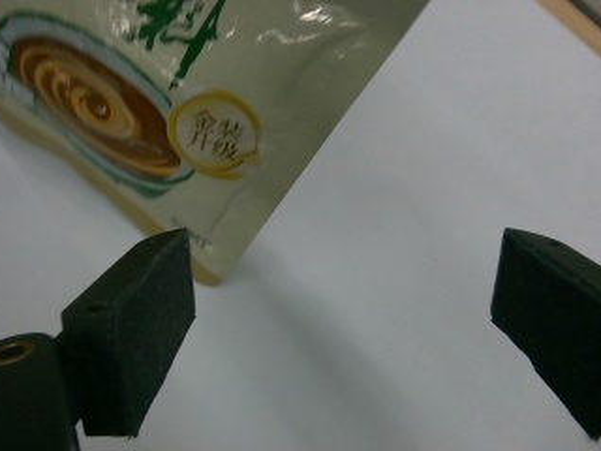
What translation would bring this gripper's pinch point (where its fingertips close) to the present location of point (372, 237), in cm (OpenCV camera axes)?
(2.4, -0.1, 8.4)

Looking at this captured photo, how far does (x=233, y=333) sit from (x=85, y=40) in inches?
4.65

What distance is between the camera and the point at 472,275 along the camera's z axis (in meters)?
0.200

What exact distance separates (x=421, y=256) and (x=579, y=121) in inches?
7.05

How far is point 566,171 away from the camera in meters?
0.251

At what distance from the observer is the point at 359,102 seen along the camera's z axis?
0.232m

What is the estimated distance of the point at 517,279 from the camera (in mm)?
87

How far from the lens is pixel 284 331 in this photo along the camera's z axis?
0.545ft

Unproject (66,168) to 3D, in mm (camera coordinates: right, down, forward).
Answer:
(-98, -24, 173)

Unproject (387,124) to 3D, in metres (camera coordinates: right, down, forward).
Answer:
(0.050, -0.057, 0.230)

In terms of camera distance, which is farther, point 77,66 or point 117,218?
point 117,218

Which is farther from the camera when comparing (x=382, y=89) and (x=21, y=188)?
(x=382, y=89)

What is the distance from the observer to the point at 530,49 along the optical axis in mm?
300

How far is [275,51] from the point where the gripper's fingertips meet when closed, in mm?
64

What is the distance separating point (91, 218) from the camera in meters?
0.167

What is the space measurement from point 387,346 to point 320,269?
4.4cm

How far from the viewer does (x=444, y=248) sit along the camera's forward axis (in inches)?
8.00

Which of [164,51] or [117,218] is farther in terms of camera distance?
[117,218]

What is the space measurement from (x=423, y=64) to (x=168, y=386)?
0.770 feet

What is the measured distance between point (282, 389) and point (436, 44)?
24.2cm

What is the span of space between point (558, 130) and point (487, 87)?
5.6 centimetres

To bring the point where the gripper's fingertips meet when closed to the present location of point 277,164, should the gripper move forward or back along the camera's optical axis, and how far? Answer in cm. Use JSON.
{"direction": "forward", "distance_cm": 2.9}

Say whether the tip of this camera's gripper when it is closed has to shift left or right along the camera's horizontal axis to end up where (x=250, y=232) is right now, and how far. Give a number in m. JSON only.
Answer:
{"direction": "left", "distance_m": 0.030}

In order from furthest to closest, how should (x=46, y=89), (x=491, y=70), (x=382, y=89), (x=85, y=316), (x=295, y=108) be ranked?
(x=491, y=70)
(x=382, y=89)
(x=46, y=89)
(x=295, y=108)
(x=85, y=316)

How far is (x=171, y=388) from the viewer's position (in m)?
0.148

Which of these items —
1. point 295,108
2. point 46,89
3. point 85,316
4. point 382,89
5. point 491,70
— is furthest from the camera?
point 491,70

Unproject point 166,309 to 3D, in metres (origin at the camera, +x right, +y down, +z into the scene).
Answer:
(-0.026, 0.016, 0.080)
